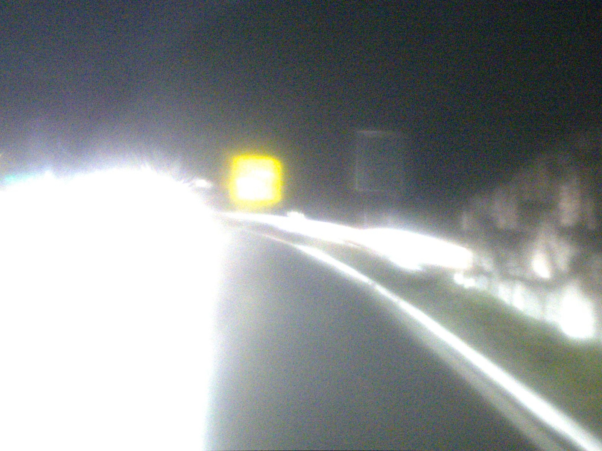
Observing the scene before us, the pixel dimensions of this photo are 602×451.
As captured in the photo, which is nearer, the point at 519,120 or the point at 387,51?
the point at 519,120

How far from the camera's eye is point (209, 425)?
9177 mm

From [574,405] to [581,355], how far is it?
2.04 m

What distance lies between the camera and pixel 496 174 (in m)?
31.3

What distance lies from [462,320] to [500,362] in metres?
3.28

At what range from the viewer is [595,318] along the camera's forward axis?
1187cm

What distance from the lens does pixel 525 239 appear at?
15.9 m

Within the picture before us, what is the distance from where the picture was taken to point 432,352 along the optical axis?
44.4 feet

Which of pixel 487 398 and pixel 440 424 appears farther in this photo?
pixel 487 398

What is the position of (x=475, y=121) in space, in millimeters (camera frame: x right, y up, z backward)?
(5202, 3090, -38458)

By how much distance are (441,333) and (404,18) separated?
44.2 metres

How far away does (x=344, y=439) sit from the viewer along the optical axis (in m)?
8.48

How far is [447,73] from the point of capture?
150 ft

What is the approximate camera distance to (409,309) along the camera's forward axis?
1829cm

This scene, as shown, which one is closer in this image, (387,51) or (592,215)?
(592,215)

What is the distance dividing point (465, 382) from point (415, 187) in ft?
78.2

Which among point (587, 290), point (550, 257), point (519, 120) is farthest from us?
point (519, 120)

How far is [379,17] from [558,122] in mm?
30568

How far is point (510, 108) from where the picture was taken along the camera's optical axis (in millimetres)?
35803

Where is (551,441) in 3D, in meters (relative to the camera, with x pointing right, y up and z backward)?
(1.65, -1.41, -8.48)

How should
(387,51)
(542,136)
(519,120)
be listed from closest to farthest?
1. (542,136)
2. (519,120)
3. (387,51)

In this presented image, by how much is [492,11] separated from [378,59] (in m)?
22.0

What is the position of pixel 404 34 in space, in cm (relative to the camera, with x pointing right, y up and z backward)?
(474, 870, -5914)
